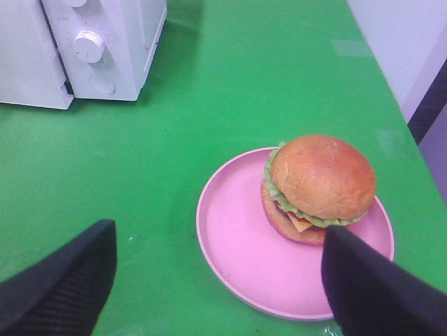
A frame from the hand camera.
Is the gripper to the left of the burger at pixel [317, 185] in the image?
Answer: Yes.
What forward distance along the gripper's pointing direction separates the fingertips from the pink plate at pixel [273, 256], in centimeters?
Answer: 20.6
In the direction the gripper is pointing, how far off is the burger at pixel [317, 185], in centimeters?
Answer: 19.3
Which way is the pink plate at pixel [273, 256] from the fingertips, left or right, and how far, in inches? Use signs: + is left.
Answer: -2.2
